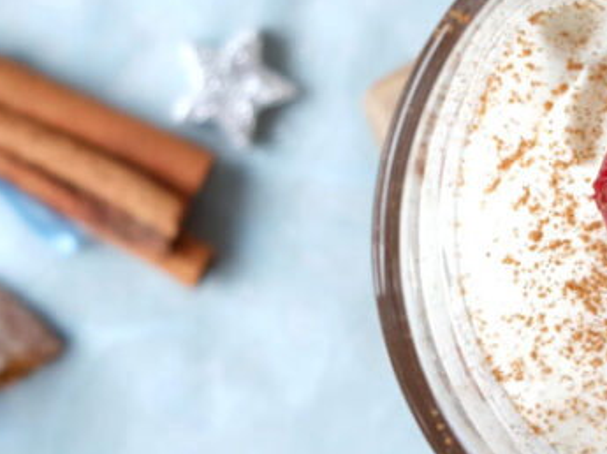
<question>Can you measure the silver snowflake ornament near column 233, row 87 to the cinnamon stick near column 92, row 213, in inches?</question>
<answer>1.4</answer>
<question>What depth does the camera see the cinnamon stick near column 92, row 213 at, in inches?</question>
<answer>14.8</answer>
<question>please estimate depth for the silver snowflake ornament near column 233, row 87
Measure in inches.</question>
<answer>14.8</answer>
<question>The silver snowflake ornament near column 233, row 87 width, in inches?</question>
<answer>0.8</answer>
